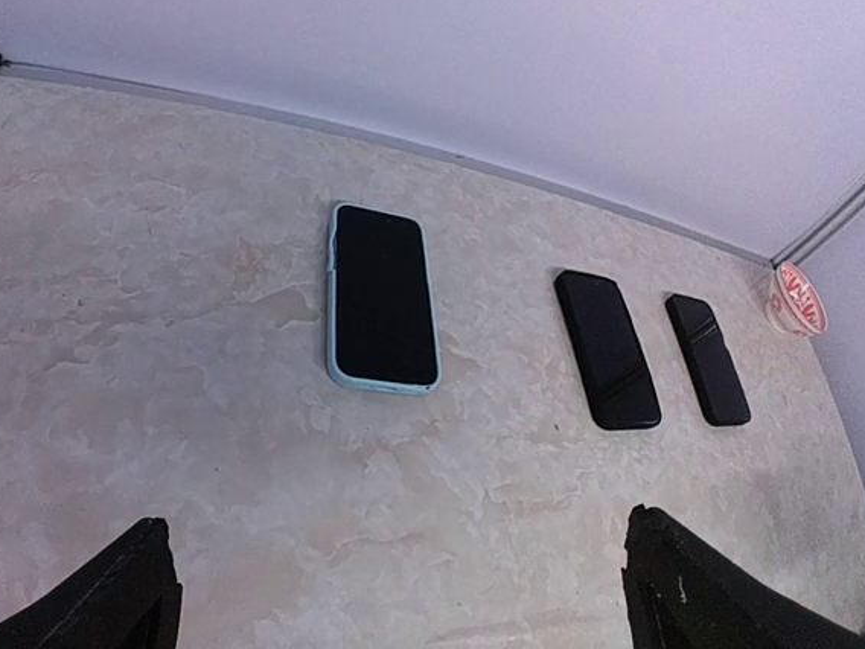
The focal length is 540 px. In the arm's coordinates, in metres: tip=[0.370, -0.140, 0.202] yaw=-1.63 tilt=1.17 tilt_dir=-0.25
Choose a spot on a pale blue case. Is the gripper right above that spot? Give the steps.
Pale blue case: pixel (346, 381)
Going straight down, the gripper lands at: (253, 607)
Offset right in the image ≈ 0.044 m
Offset up in the image ≈ 0.139 m
Image right, in the arm's axes = (cos(yaw), sin(yaw)) = (cos(-1.63), sin(-1.63)) = (-0.059, -0.998)
Image up, in the arm's axes = (-sin(yaw), cos(yaw)) = (0.998, -0.059)
Move = offset right * image right + offset up * image up = 0.044 * (-0.059, -0.998) + 0.139 * (0.998, -0.059) = (0.136, -0.052) m
Goal = tip + move = (0.370, -0.140) + (0.136, -0.052) = (0.506, -0.192) m
Length of the move = sqrt(0.136^2 + (-0.052)^2) = 0.146 m
Lined up (within 0.02 m)? 0.146 >= 0.02, so no
